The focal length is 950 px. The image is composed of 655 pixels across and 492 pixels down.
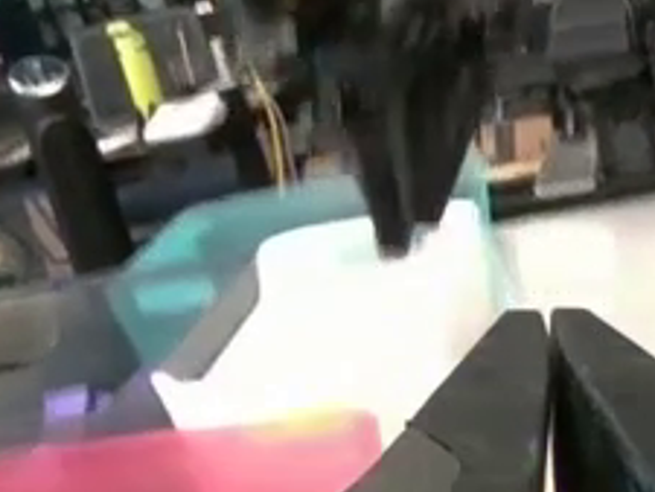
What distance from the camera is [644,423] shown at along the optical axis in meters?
0.07

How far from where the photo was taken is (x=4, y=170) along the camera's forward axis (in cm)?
214.8

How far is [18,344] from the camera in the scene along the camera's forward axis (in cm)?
328.5

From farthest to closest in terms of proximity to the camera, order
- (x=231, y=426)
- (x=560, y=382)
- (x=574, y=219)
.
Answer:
(x=574, y=219)
(x=231, y=426)
(x=560, y=382)

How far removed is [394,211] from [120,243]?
1.56 m

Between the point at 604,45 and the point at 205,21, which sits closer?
the point at 604,45

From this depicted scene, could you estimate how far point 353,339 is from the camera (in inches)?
23.06

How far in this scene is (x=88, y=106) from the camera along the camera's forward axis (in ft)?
7.86

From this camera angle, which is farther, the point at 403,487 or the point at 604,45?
the point at 604,45

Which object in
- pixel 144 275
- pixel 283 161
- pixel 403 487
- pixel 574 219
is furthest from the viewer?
pixel 283 161

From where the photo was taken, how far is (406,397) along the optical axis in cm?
39.2

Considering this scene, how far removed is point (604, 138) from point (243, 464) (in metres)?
0.46

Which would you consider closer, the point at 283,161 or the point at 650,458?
the point at 650,458

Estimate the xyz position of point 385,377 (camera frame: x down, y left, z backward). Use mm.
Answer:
(54, -25, -392)

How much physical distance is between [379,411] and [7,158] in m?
1.91

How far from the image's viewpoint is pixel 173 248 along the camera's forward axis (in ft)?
2.42

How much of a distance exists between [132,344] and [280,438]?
0.852ft

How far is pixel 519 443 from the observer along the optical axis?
7.2 cm

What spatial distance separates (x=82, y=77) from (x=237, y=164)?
0.58 metres

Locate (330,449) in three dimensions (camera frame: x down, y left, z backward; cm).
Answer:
(8.3, -0.2, -39.2)

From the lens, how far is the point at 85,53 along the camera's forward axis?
7.999ft

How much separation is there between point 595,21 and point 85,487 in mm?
480

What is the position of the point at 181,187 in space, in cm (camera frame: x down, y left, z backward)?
(-12.9, 31.2, -210.9)
